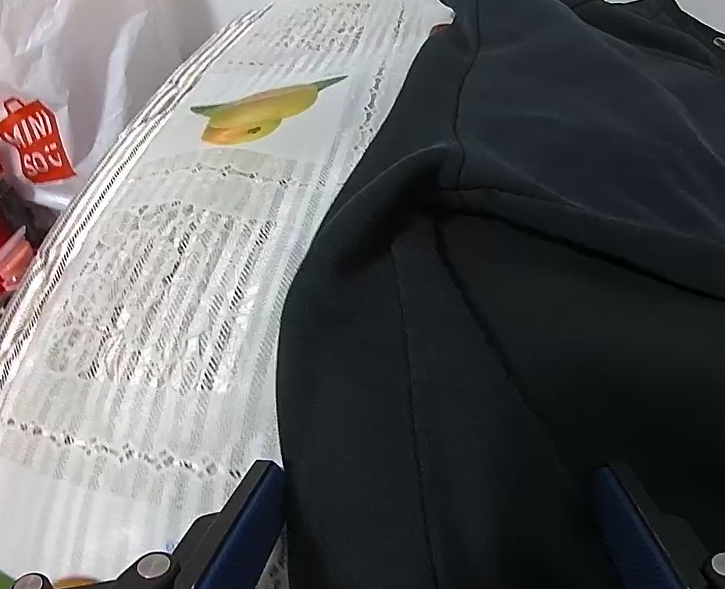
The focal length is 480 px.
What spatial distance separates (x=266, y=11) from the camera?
0.347 metres

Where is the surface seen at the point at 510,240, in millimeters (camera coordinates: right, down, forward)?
(49, -19, 156)

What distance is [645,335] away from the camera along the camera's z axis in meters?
0.128

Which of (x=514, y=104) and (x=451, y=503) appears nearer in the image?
(x=451, y=503)

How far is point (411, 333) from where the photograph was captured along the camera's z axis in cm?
13.5

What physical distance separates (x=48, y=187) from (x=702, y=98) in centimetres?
51.1

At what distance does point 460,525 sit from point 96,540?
0.098 m

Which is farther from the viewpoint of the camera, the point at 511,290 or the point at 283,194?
the point at 283,194

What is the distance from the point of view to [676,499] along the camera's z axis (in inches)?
3.93

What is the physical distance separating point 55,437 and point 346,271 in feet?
0.356

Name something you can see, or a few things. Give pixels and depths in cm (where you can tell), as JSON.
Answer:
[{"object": "black T-shirt", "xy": [682, 284], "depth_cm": 13.9}, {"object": "white Miniso bag", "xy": [49, 33]}, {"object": "white lace tablecloth", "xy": [159, 284]}]

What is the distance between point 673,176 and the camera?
161mm

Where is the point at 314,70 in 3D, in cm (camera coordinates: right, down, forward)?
(-3.2, -12.9, 25.7)

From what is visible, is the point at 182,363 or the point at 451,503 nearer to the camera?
the point at 451,503

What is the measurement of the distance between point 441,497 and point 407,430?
0.064 feet

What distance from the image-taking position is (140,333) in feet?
0.481

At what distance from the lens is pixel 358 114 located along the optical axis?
0.219 metres

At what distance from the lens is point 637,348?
125 mm
